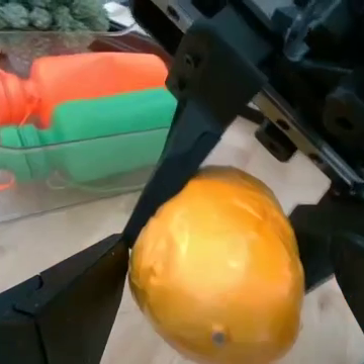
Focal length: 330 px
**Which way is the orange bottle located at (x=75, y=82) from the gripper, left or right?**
left

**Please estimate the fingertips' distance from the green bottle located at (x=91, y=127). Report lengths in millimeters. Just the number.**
198

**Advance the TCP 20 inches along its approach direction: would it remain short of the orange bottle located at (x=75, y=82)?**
No.

